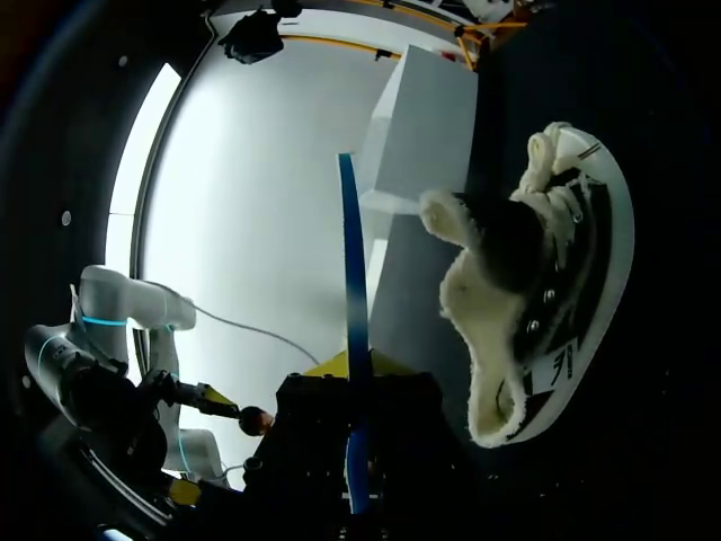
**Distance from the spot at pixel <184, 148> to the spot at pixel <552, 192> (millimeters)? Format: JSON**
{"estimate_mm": 2072}

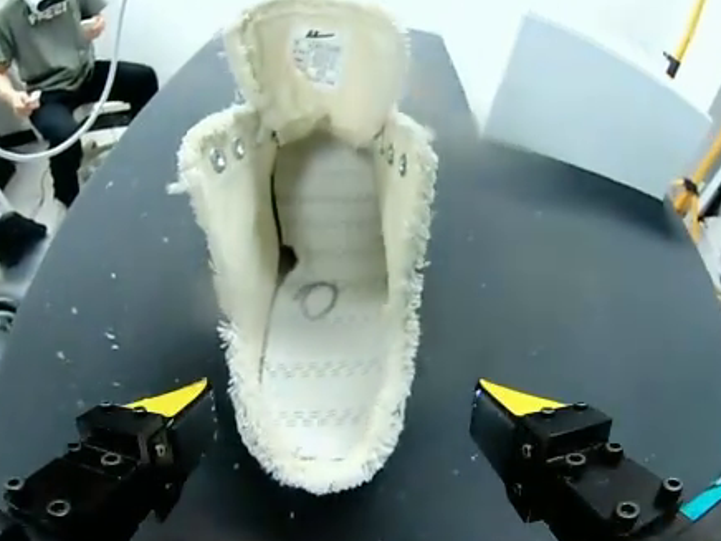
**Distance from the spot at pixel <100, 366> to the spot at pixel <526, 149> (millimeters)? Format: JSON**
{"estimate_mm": 407}

